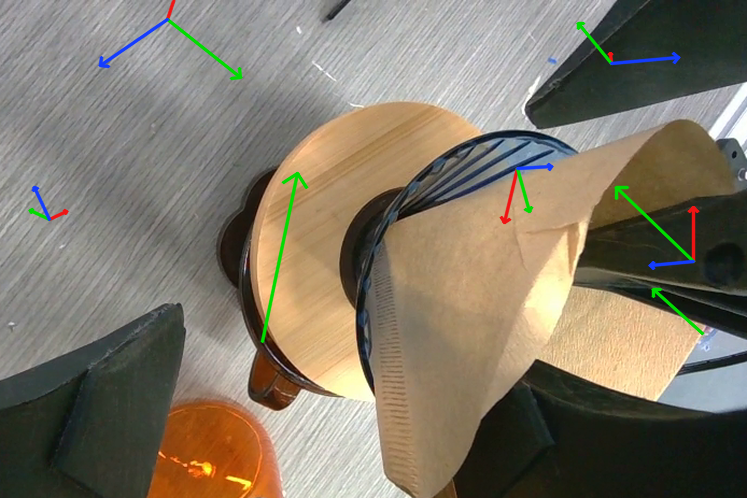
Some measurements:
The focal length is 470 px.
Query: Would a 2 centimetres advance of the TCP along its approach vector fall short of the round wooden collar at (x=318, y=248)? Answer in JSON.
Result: {"answer": true}
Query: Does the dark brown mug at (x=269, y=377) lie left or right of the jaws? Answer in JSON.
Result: {"answer": "left"}
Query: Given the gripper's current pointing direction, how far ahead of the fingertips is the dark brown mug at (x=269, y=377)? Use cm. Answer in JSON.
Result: {"answer_cm": 0.9}
